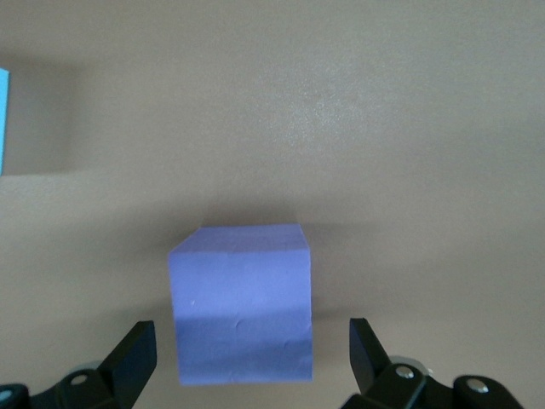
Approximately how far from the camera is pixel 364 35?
0.600ft

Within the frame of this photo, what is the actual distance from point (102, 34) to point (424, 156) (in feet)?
0.64

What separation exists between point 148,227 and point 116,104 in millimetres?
72

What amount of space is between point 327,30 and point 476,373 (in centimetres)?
22.7

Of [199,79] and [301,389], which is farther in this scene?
[301,389]

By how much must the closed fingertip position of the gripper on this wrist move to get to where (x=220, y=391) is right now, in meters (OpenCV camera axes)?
(-0.023, 0.057, 0.042)

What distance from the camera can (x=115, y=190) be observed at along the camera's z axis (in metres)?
0.19

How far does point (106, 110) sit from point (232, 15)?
0.09 metres

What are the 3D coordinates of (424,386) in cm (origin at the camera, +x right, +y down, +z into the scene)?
(4.5, 5.4, 9.8)

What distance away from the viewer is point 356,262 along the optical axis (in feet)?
0.65

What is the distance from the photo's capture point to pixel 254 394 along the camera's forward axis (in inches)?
8.12

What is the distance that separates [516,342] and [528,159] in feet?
0.37

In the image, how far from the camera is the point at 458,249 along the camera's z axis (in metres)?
0.20

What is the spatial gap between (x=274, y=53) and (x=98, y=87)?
10.1cm

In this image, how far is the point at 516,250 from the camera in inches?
7.78

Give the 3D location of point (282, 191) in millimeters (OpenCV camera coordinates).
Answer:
(5, -8, 192)

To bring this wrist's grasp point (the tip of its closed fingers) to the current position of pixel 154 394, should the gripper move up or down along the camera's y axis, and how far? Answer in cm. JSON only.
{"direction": "down", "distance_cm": 5.8}

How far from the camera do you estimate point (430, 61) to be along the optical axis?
18.5 cm

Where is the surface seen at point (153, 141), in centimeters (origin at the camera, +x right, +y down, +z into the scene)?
(-6.9, -3.7, 18.7)

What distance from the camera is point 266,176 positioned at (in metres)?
0.19

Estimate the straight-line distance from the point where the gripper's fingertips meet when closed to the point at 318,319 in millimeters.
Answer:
54

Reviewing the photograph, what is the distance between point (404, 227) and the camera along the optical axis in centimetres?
19.5

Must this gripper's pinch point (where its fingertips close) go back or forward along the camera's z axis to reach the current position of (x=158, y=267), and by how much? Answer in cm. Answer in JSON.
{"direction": "forward", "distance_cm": 3.2}
